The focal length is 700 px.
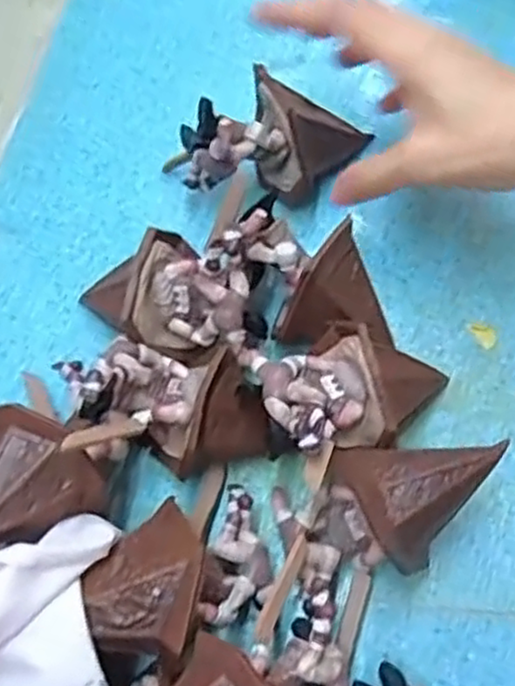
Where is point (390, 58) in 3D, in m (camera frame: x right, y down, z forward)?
(0.060, -0.124, 0.316)

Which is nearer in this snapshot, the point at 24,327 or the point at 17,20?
the point at 24,327

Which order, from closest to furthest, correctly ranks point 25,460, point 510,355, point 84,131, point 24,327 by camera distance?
point 25,460, point 510,355, point 24,327, point 84,131

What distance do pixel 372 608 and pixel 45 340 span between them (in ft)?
0.723

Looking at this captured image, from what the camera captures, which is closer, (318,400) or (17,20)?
(318,400)

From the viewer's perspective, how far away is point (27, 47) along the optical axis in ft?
1.542

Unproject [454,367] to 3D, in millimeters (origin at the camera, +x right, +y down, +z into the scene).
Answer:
(103, 13, 358)

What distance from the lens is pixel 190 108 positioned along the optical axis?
1.438 ft

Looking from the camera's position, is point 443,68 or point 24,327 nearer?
point 443,68

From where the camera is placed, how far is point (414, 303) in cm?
37.6

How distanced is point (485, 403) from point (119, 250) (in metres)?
0.217

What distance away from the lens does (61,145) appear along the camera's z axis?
0.440 m

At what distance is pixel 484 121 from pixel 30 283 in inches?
9.93

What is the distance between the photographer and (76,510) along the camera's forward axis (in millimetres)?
311

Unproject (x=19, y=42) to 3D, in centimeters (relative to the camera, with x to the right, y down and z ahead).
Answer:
(-14.5, -18.5, 47.3)

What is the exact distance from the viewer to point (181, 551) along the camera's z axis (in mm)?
279

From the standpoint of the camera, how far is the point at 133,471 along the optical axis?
355 millimetres

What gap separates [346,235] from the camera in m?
0.341

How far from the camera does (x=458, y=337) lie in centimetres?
36.3

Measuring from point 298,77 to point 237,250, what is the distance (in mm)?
170

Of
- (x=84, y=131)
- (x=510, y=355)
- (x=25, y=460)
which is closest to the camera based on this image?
(x=25, y=460)

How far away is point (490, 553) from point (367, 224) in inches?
7.49

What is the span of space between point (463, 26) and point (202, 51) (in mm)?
166
